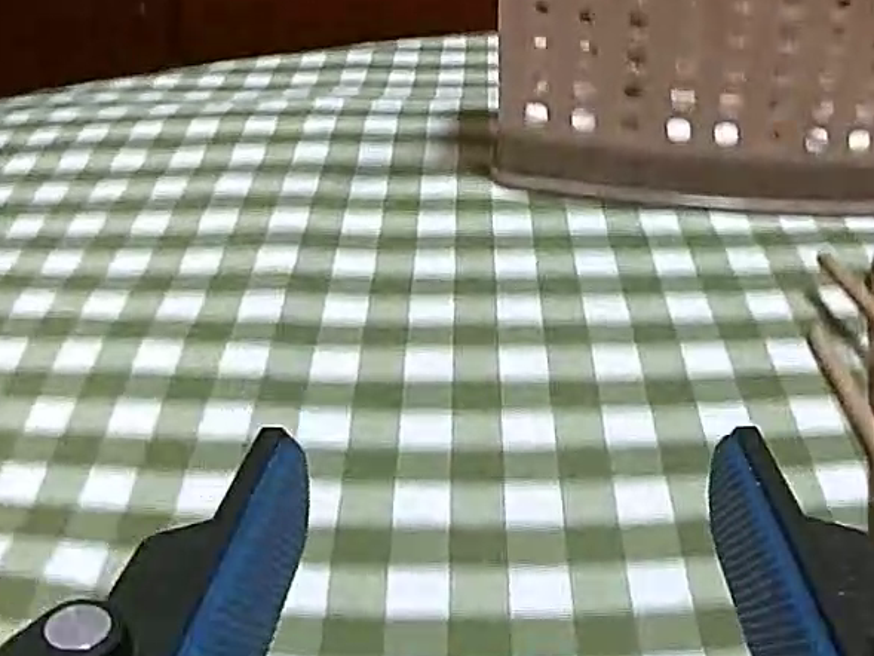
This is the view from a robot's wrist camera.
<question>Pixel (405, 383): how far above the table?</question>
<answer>0.0 cm</answer>
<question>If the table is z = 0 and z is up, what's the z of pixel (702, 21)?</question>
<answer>7.9 cm</answer>
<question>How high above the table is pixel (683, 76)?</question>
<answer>5.6 cm</answer>
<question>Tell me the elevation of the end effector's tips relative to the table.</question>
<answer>8.2 cm</answer>
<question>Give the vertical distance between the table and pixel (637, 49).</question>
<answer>6.5 cm</answer>
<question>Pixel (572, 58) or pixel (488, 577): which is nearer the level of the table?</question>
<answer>Pixel (488, 577)</answer>
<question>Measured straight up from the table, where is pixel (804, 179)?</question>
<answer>1.6 cm</answer>
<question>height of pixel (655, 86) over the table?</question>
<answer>5.1 cm</answer>
